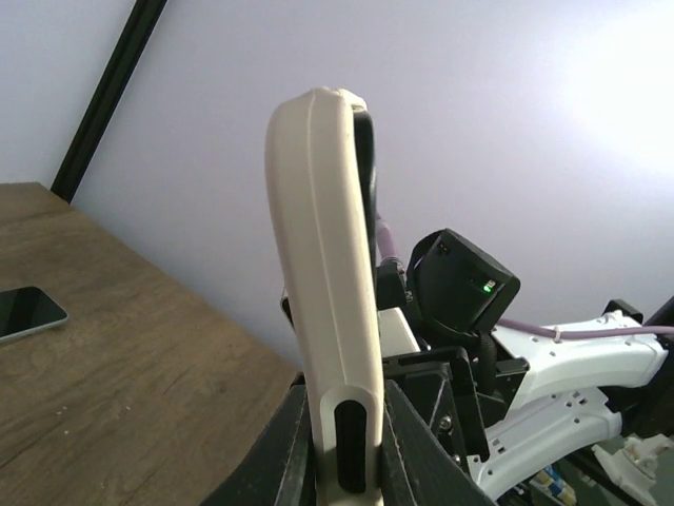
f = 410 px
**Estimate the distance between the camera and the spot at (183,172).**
77.0 centimetres from the camera.

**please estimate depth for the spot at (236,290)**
Somewhere near 79.7 centimetres.

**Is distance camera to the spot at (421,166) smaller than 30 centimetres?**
nope

